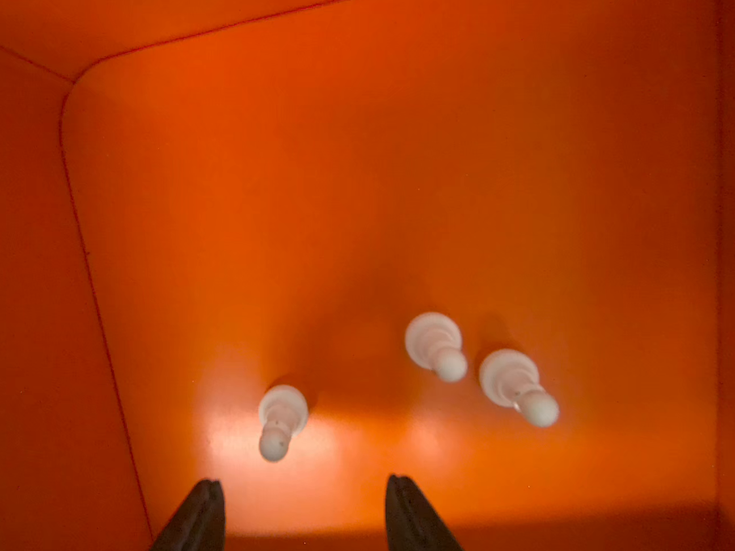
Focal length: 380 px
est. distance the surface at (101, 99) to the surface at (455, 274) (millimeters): 114
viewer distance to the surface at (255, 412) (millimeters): 119
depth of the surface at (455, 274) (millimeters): 118
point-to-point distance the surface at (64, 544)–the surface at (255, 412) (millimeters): 57
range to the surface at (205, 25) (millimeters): 98
